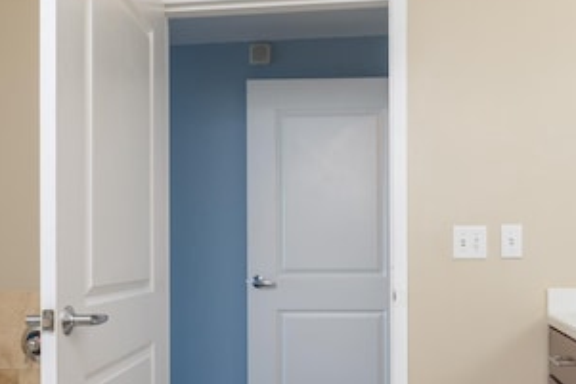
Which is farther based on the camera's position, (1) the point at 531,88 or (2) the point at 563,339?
(1) the point at 531,88

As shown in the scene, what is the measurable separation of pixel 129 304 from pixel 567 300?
4.69 feet

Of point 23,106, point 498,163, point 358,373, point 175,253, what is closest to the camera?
point 498,163

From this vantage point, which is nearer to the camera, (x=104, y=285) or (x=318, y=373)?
(x=104, y=285)

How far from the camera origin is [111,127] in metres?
1.61

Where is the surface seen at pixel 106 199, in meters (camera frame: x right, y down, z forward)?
(-0.48, 0.03, 1.54)

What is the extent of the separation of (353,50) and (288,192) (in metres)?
0.93

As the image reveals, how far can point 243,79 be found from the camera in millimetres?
3240

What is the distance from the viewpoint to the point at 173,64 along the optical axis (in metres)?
3.35

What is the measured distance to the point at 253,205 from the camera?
2.92m

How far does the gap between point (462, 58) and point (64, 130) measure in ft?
4.21

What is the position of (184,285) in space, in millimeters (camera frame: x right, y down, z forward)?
(-588, 568, 3175)

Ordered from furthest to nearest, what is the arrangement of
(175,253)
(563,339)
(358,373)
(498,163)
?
(175,253), (358,373), (498,163), (563,339)

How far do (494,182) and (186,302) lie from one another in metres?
2.02

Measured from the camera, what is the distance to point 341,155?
2865 millimetres

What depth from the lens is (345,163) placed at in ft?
9.37

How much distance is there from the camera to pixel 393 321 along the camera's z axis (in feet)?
5.88

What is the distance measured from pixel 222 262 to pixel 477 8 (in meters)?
1.96

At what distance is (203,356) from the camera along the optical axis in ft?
10.2

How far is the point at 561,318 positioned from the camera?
1.52 m

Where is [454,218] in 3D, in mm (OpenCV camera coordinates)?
(591, 97, 1789)

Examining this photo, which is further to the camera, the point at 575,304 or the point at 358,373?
the point at 358,373

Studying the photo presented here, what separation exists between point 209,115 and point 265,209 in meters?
0.71
